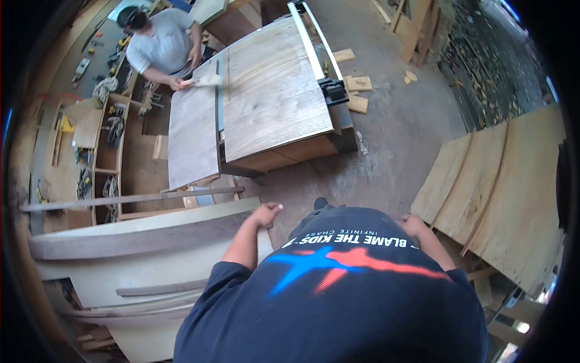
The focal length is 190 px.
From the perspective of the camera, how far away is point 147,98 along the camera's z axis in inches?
60.59

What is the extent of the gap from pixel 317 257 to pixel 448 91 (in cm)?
179.9

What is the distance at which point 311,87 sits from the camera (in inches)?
22.98

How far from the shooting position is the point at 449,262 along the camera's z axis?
0.314 m

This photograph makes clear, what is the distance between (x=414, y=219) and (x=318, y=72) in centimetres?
58.7

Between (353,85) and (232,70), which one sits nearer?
(232,70)

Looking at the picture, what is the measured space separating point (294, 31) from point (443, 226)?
3.763 ft

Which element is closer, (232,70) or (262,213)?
(262,213)

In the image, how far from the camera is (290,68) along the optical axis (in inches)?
24.24

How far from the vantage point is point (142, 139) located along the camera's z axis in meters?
1.510

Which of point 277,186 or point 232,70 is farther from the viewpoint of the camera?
point 277,186

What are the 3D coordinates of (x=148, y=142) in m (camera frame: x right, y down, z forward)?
(-1.503, -0.491, 1.593)

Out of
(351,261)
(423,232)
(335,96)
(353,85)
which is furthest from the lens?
(353,85)

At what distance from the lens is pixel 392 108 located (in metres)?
1.202

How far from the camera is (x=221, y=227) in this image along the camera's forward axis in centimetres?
132.2

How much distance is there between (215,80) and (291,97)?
36.9cm

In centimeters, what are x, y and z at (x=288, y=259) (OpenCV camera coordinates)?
(0.4, 10.5, 25.8)

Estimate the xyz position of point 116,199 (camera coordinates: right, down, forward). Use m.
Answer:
(-1.535, 0.110, 1.159)

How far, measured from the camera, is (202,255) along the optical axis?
49.42 inches

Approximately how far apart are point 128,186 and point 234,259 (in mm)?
1760

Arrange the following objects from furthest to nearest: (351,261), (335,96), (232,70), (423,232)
(232,70) > (335,96) > (423,232) > (351,261)

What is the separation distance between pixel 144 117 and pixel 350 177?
2445mm

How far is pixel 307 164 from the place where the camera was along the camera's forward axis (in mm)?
1522
